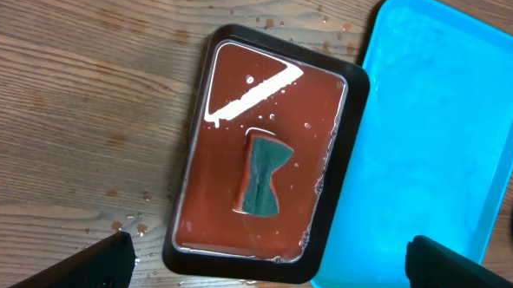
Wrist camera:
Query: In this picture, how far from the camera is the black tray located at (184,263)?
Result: 13.0 inches
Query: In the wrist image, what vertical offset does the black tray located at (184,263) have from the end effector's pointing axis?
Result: down by 7.7 inches
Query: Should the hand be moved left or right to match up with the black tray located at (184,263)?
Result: left
